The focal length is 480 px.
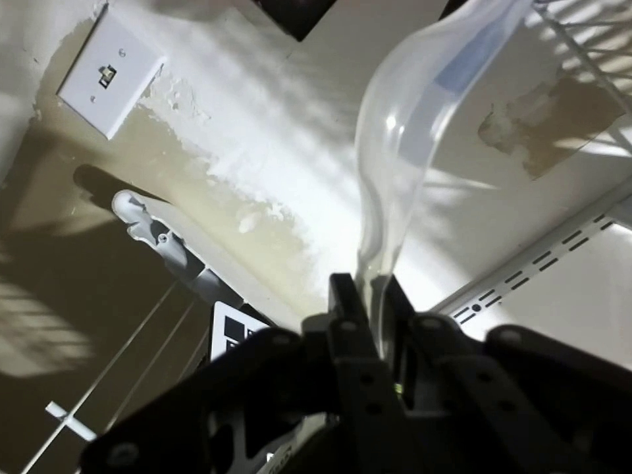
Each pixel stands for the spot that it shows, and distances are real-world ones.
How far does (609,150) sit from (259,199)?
0.329 m

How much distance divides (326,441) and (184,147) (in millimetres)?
447

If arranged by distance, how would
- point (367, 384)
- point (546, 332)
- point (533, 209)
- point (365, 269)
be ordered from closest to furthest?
point (367, 384) < point (365, 269) < point (533, 209) < point (546, 332)

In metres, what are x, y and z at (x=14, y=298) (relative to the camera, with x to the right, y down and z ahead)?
(-0.393, 0.081, 0.603)

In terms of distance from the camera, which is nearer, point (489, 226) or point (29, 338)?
point (489, 226)

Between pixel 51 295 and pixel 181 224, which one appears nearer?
pixel 181 224

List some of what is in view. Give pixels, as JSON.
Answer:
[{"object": "handle", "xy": [398, 118]}, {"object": "higher white wire rack", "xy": [611, 72]}]

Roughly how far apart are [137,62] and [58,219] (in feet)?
0.707

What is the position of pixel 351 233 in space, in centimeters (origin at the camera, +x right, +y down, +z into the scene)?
(3.7, -0.4, 51.5)

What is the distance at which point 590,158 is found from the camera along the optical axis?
459mm

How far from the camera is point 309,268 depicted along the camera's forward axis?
53.8cm

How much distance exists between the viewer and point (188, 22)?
0.443 metres

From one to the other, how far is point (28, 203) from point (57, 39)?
0.635 feet

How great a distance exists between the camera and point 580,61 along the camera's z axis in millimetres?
426

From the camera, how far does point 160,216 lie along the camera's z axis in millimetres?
461

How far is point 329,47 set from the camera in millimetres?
442

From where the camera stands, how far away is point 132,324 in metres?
0.600

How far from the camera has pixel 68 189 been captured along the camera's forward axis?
528 mm
